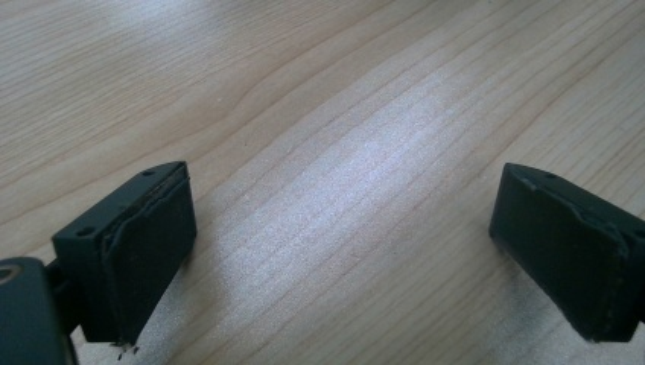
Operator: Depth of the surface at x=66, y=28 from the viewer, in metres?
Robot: 0.130 m
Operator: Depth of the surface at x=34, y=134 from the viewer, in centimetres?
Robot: 11.0 cm
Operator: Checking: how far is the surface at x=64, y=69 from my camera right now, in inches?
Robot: 4.8 in
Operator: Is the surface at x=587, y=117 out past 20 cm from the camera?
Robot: No
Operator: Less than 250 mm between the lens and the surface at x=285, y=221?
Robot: Yes
